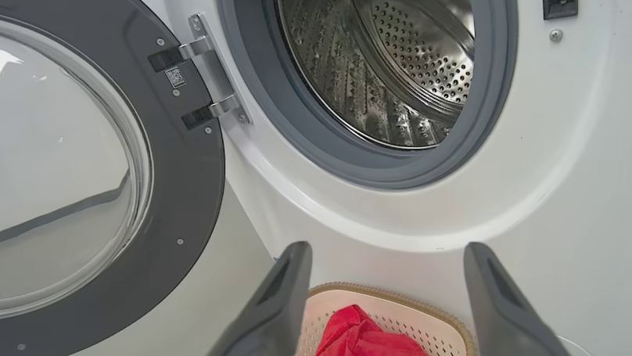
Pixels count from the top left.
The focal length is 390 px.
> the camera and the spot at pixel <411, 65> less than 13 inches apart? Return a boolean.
False
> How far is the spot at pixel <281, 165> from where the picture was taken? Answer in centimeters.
53 centimeters.
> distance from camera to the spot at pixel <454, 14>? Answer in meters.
0.58 meters or so.
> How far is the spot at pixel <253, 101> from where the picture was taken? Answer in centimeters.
Looks like 50 centimeters.
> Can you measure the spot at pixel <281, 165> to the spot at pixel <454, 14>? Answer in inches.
I get 14 inches.
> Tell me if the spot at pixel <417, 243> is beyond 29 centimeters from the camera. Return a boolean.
True
